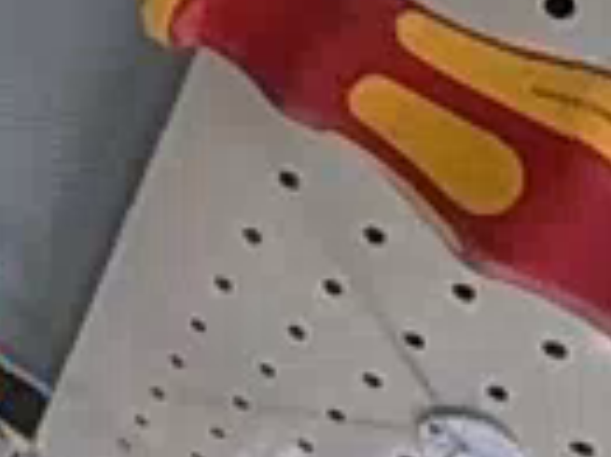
Query: For the spot at pixel column 370, row 132 and the spot at pixel column 291, row 142, whose distance to the camera is larger?
Result: The spot at pixel column 291, row 142.
Query: How much extra distance from the camera does the spot at pixel column 193, row 123 have compared with the spot at pixel column 534, row 268?
Result: 14.9 centimetres.
Query: What's the camera's distance to the spot at pixel column 361, row 58?
Result: 14.7 centimetres.
